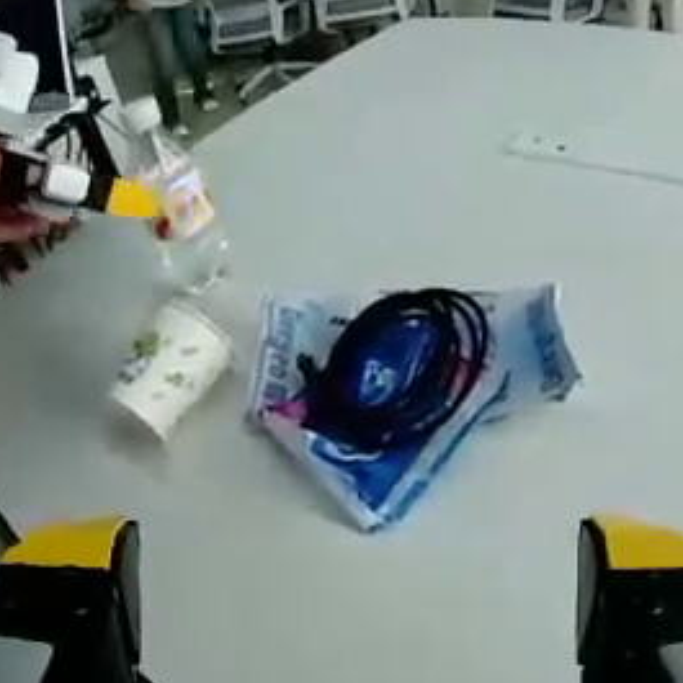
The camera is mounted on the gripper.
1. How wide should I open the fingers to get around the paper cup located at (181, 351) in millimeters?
I'd put it at 56 mm.
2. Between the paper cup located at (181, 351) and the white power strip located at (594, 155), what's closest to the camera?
The paper cup is closer to the camera.
